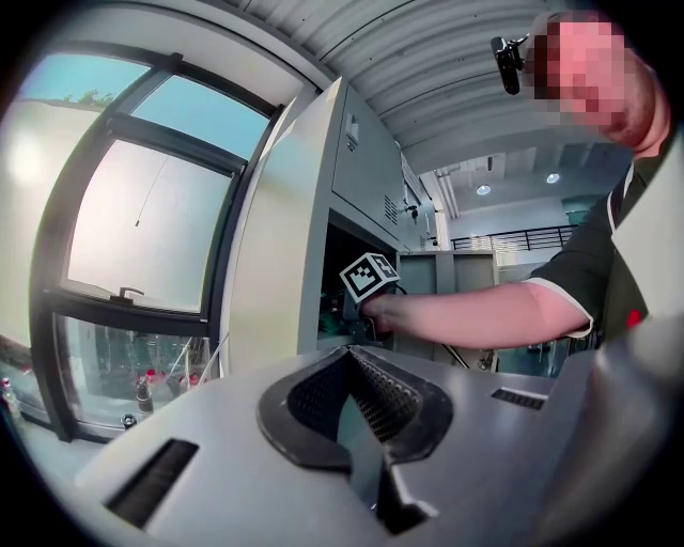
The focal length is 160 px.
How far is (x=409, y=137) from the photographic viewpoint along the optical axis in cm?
137.3

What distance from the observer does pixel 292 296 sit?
0.681ft

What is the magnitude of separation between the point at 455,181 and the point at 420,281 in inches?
257.68

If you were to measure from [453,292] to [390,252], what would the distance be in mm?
189

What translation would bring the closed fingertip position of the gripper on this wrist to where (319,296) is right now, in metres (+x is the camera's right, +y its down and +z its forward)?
(-0.041, -0.020, 0.101)

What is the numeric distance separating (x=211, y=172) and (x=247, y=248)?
657mm

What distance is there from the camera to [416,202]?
0.62 meters

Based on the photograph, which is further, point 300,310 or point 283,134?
point 283,134

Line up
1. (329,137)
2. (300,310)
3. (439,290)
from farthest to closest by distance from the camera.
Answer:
(439,290), (329,137), (300,310)

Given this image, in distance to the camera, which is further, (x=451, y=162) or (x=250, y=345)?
(x=451, y=162)

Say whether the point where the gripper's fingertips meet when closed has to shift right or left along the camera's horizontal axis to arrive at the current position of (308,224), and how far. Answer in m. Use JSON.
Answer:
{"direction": "left", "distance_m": 0.056}

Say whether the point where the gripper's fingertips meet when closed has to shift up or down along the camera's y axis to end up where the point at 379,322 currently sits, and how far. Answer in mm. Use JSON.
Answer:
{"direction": "down", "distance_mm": 37}

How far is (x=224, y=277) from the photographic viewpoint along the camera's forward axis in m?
0.65

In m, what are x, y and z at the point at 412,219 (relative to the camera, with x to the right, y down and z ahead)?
(0.246, -0.188, 0.541)

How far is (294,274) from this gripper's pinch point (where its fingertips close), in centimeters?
13.7

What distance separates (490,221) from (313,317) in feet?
24.08

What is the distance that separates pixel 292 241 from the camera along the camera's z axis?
9.24 inches

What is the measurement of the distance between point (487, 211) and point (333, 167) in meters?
7.37

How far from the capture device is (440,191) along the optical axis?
463.2cm

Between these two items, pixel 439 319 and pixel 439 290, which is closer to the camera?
pixel 439 319

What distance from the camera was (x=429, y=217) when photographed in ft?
2.58

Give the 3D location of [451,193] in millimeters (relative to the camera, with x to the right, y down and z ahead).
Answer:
(3822, -2757, 4773)

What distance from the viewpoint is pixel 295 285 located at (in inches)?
8.13

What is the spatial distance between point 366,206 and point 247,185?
30.57 inches

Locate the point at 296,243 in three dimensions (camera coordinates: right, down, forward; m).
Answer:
(-0.068, -0.041, 0.224)

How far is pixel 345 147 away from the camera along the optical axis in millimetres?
282

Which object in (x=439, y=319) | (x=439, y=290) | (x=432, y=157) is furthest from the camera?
(x=432, y=157)
